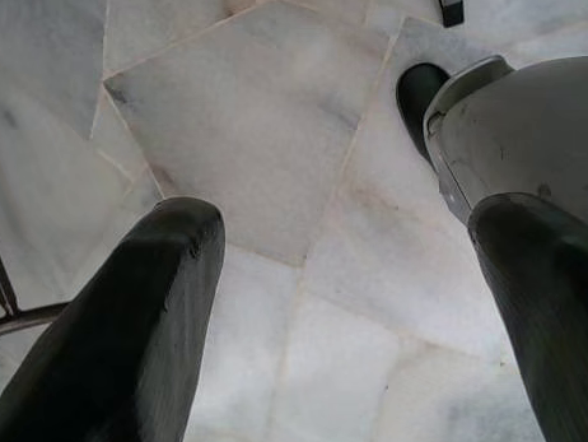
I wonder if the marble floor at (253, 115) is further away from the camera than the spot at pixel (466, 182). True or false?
true

